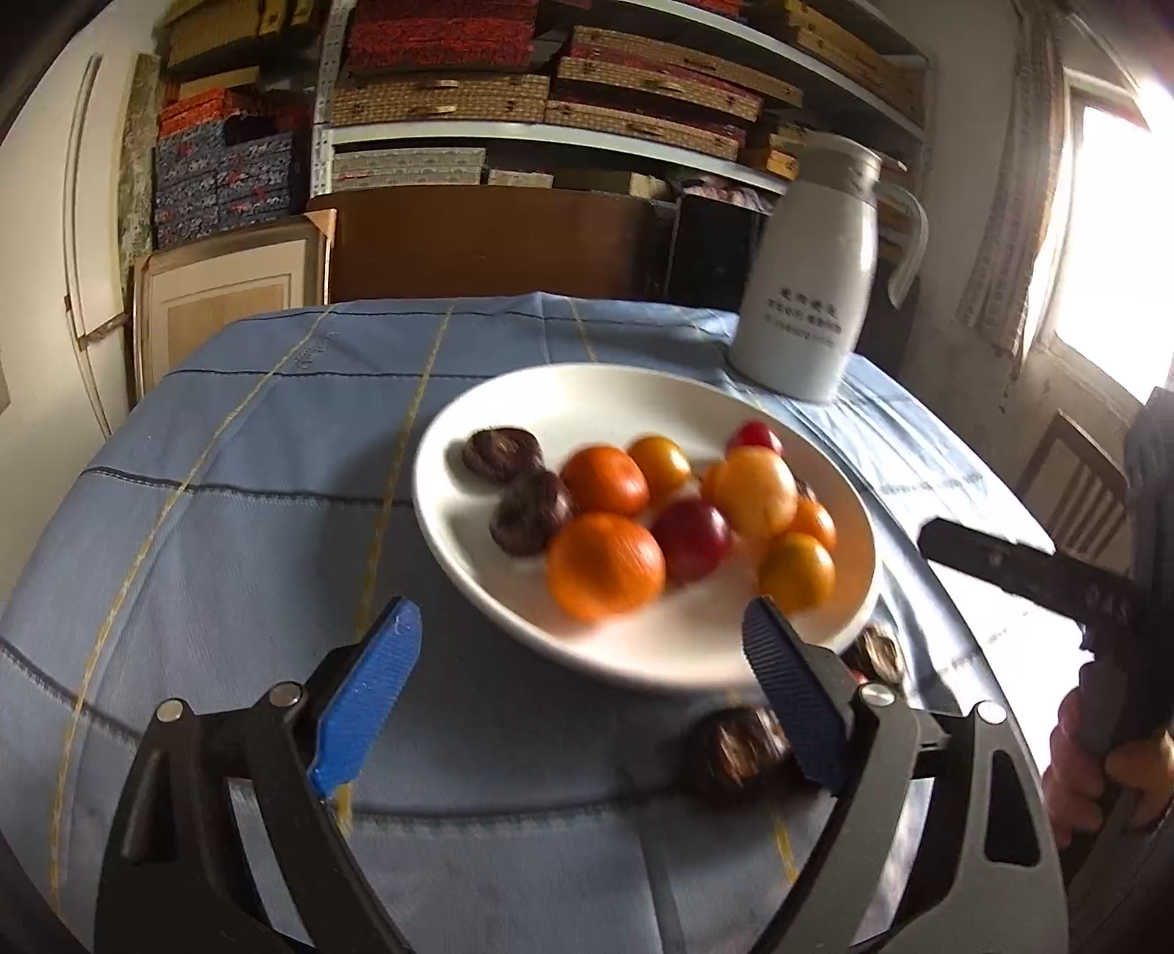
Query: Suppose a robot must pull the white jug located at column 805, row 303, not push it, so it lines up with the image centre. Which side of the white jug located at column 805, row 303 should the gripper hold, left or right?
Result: Left
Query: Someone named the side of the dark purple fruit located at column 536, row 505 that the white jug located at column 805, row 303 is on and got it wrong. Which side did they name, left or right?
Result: Left
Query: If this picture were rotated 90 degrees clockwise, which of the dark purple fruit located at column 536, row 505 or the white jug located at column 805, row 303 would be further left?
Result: The dark purple fruit
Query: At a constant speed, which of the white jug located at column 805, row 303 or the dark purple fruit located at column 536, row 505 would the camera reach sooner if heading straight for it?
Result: The dark purple fruit
